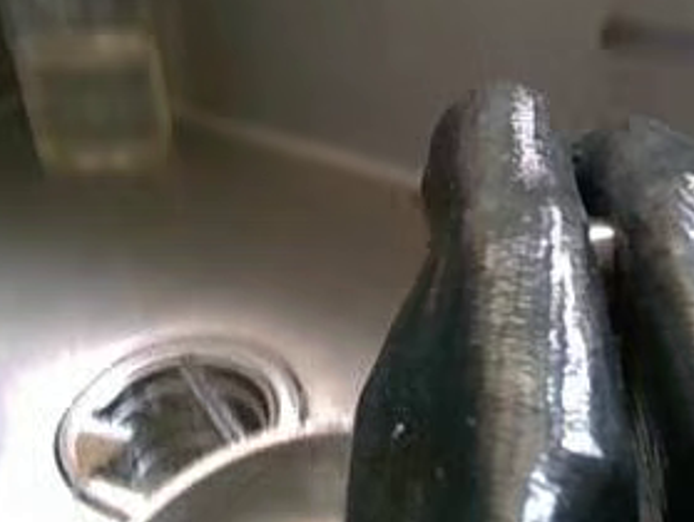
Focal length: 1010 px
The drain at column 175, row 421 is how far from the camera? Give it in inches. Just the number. 18.6
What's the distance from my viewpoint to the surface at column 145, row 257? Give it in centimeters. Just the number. 55.7
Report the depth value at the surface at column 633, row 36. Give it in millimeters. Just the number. 458
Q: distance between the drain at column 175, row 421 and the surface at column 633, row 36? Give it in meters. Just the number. 0.278
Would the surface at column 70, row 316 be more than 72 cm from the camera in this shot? no
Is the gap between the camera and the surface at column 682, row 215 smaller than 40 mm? no
